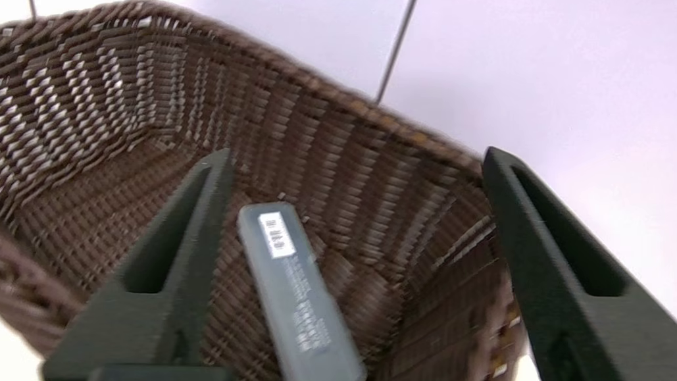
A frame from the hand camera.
[request] How far back is the spot at (x=265, y=169) relative to the spot at (x=560, y=180), as seen by the camera? Answer in a sentence.
[reply] In this image, the spot at (x=265, y=169) is behind the spot at (x=560, y=180) by roughly 3.4 in.
[request] Tell me: the spot at (x=643, y=222) or the spot at (x=341, y=59), which is nearer the camera? Answer in a sentence.
[reply] Between the spot at (x=643, y=222) and the spot at (x=341, y=59), the one that comes first in depth is the spot at (x=643, y=222).
[request] What's the depth of the spot at (x=234, y=234) in this frame? Answer in a sentence.
[reply] In camera coordinates, the spot at (x=234, y=234) has a depth of 11.9 in.
